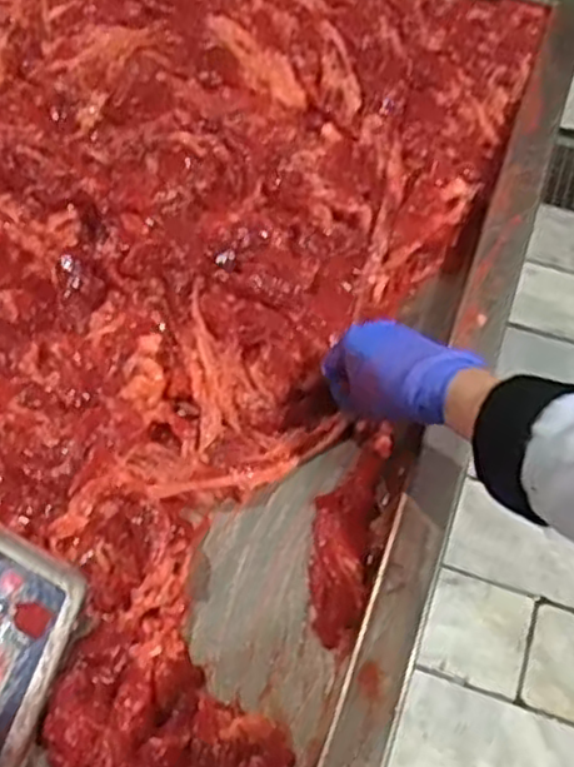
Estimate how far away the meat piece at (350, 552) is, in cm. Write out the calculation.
Opposite edges: (370, 432), (344, 649)
Physical size ≈ 16.2 cm
Apparent size = √((370 − 344)² + (649 − 432)²) = 219 px
Focal length ≈ 850 px
Depth = focal length × physical size / apparent size = 850 × 16.2 / 219 = 62.9 cm
